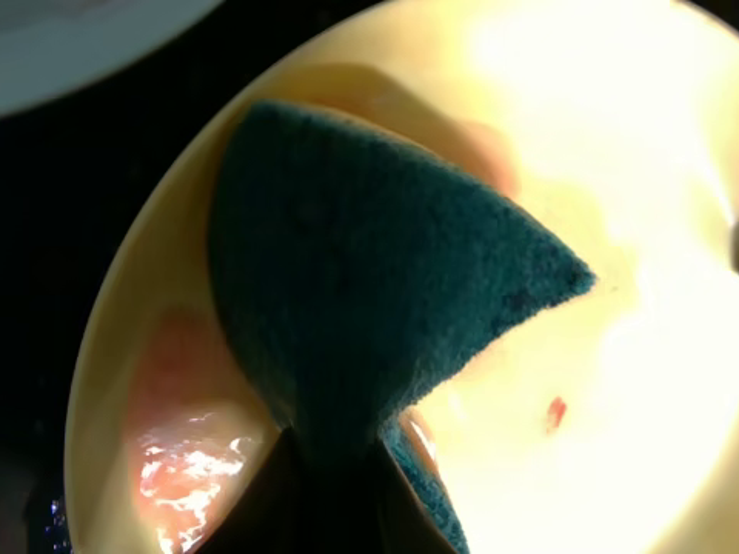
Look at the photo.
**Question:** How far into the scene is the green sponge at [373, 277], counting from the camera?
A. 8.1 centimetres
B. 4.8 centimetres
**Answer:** A. 8.1 centimetres

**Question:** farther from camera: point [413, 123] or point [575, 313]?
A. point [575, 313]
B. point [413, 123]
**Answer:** A. point [575, 313]

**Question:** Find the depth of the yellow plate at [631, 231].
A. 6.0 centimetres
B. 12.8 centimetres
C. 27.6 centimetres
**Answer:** B. 12.8 centimetres

